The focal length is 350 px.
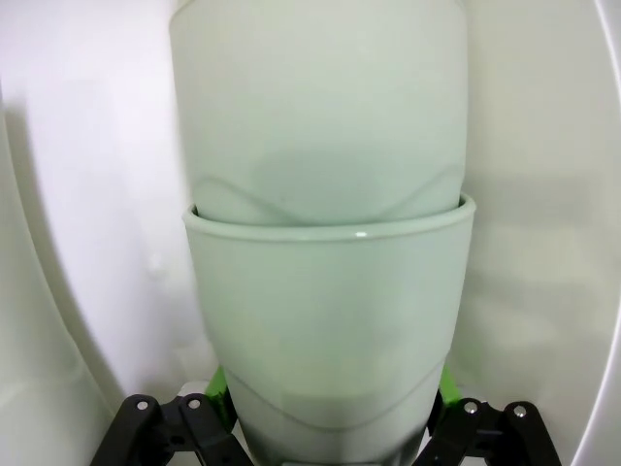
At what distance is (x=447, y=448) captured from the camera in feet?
0.242

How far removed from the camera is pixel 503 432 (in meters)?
0.078

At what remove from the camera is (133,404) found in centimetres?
8.6

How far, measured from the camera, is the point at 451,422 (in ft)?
0.268

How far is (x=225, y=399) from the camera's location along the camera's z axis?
0.101 metres
